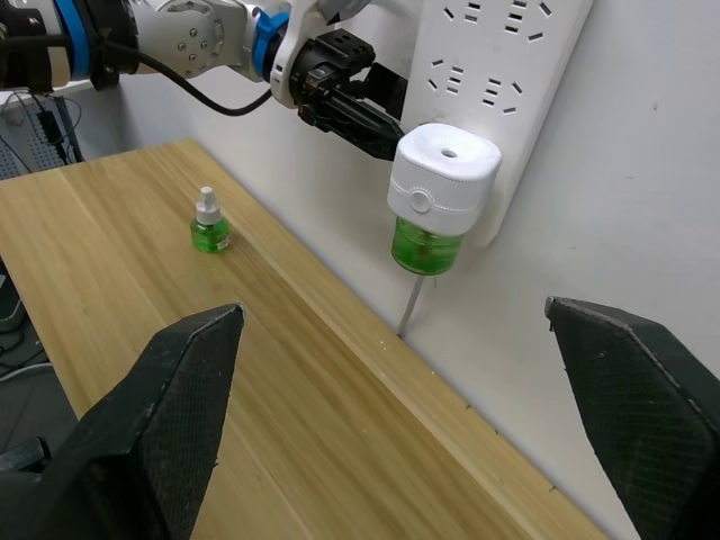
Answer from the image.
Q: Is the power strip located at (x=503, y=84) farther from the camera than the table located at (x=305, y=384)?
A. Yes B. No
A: B
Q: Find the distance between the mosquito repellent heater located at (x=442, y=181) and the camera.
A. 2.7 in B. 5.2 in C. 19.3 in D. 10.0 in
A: D
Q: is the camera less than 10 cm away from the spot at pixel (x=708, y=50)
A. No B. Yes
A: A
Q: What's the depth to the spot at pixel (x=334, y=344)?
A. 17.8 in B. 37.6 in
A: A
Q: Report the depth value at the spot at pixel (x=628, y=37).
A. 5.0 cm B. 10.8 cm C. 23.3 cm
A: C
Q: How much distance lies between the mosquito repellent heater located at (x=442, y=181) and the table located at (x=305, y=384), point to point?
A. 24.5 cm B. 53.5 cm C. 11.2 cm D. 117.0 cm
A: A
